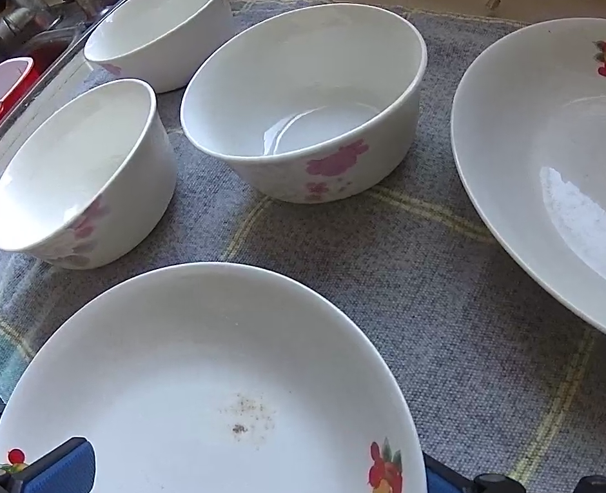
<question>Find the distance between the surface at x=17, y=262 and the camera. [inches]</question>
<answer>The depth is 10.2 in.</answer>
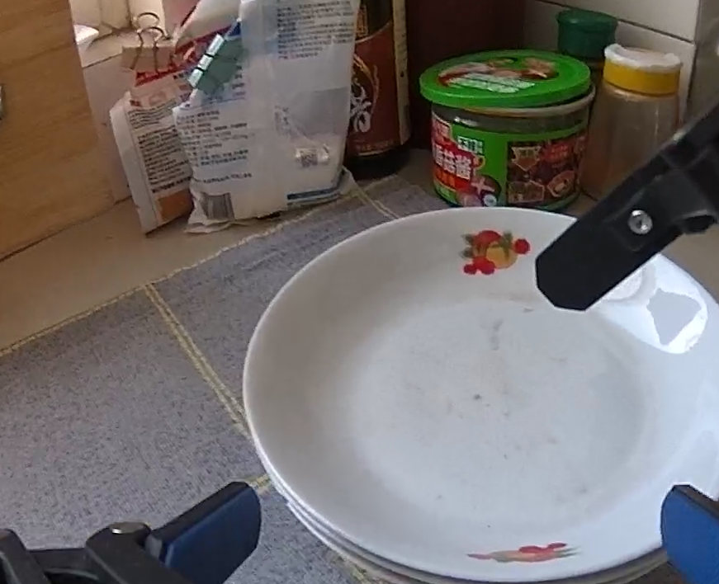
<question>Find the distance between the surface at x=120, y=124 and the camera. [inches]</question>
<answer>The depth is 14.0 in.</answer>
